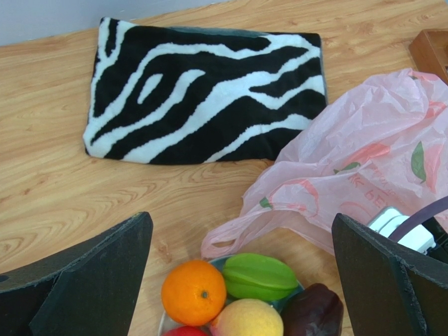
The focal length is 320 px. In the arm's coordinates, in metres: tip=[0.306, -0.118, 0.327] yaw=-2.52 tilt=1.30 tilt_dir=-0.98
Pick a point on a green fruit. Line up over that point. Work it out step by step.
Green fruit: at (257, 274)
Spot straight below the gripper: (215, 284)
Error right in the image: about 0.053 m
Error up in the image: about 0.016 m
Image right, in the arm's axes = (cos(yaw), sin(yaw)) = (cos(-2.52), sin(-2.52)) = (-0.813, -0.582)
Image up, in the arm's axes = (-sin(yaw), cos(yaw)) = (0.582, -0.813)
Move = error right * image right + error up * image up = 0.053 * (-0.813, -0.582) + 0.016 * (0.582, -0.813) = (-0.034, -0.044) m
Goal = tip + move = (0.306, -0.118) + (-0.034, -0.044) = (0.272, -0.162) m
Length of the move = sqrt((-0.034)^2 + (-0.044)^2) = 0.056 m
Already lined up (within 0.02 m)? 0.056 >= 0.02, so no
